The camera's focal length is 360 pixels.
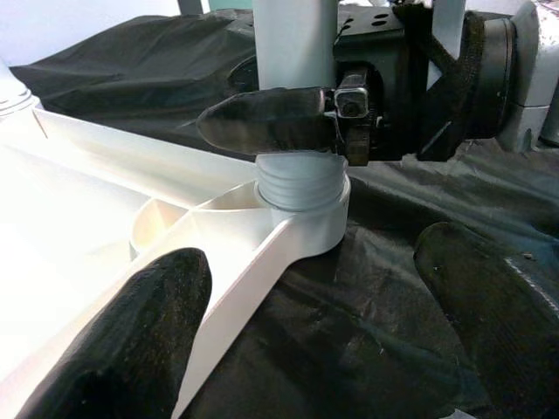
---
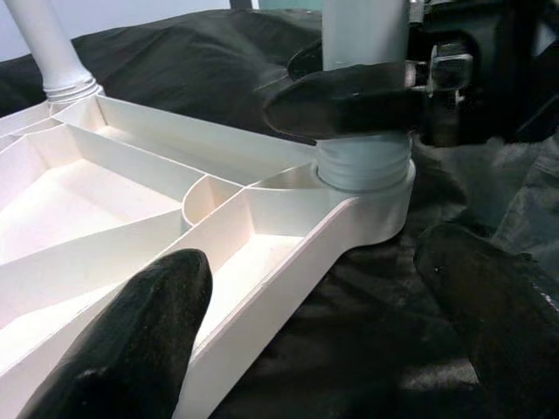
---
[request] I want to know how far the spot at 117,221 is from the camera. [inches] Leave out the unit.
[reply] 8.7
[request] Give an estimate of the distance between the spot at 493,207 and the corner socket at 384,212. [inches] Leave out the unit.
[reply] 2.9
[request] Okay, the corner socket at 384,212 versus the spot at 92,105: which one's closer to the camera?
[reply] corner socket at 384,212
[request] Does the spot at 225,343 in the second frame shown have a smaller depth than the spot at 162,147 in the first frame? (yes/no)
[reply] yes
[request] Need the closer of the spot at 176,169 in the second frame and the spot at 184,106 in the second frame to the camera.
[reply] spot at 176,169 in the second frame
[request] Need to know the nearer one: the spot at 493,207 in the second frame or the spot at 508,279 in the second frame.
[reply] spot at 508,279 in the second frame
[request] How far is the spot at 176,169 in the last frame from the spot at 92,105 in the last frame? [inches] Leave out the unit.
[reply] 7.1
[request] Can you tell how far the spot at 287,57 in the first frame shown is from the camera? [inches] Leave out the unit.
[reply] 5.6
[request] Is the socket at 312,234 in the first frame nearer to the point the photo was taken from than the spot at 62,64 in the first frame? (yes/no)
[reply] yes
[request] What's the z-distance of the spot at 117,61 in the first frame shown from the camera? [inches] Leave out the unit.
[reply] 17.6
